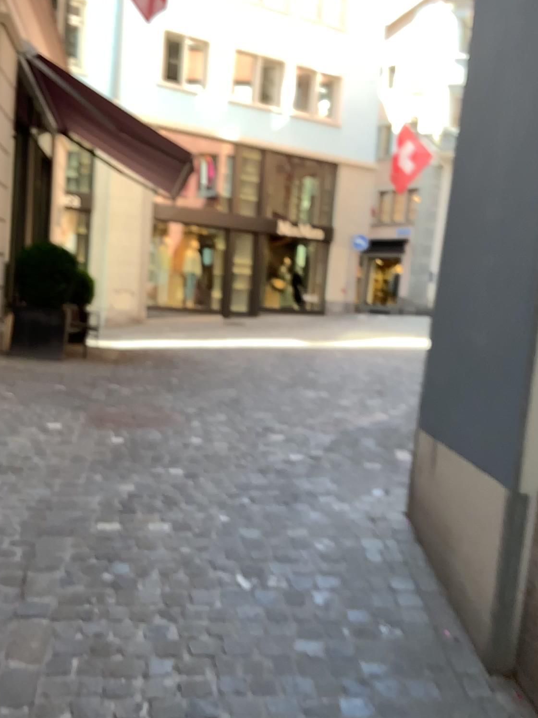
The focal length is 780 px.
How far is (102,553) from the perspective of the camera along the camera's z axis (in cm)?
306

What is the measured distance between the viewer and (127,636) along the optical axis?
250 centimetres

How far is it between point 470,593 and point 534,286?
1111 millimetres

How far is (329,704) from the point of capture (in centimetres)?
226

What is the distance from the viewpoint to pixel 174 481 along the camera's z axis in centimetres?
395

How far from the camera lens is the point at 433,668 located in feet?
8.15

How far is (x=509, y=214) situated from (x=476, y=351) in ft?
1.70

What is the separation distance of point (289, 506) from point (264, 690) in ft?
4.61

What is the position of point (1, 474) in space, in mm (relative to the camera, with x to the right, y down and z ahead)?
(-1341, 576, 3865)

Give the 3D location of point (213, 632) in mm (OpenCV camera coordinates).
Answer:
(-182, 906, 2563)

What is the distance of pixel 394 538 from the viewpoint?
11.0 feet

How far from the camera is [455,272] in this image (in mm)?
3217

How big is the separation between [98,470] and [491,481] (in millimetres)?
2189

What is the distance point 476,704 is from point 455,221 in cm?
182

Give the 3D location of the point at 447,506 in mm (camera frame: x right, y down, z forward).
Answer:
(701, 577, 3055)

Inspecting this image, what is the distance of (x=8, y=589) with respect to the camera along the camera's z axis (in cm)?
272

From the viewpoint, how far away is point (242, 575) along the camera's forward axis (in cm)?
297
